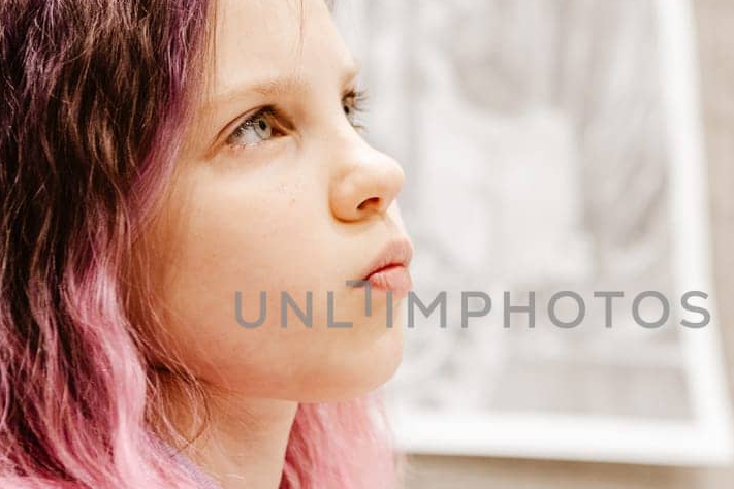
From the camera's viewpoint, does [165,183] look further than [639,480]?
No

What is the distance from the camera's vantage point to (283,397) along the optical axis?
599 mm

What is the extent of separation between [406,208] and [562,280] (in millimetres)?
207

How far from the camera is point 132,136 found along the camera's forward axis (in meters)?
0.57

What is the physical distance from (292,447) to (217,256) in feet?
0.65

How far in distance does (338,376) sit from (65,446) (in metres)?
0.11

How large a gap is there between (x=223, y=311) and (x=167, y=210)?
5cm

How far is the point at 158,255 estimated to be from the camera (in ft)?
1.90

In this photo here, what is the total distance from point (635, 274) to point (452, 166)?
0.83ft

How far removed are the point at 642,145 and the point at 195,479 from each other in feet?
3.87

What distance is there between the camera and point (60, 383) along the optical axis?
21.8 inches

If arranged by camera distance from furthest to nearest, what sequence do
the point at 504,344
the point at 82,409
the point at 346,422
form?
1. the point at 504,344
2. the point at 346,422
3. the point at 82,409

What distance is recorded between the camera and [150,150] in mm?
575

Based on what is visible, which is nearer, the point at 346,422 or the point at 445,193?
the point at 346,422

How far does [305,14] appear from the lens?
61cm

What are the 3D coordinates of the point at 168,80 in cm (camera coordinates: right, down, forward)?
(-8, -7, 58)

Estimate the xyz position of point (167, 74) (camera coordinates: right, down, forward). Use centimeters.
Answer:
(-8, -7, 58)

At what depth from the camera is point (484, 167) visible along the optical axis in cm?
160

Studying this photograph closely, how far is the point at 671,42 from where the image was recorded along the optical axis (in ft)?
5.57

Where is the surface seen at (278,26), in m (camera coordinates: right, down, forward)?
(-0.04, -0.09, 0.60)

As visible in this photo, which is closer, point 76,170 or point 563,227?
point 76,170

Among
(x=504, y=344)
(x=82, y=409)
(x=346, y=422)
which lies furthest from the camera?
(x=504, y=344)

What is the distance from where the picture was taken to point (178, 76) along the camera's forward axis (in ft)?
1.90
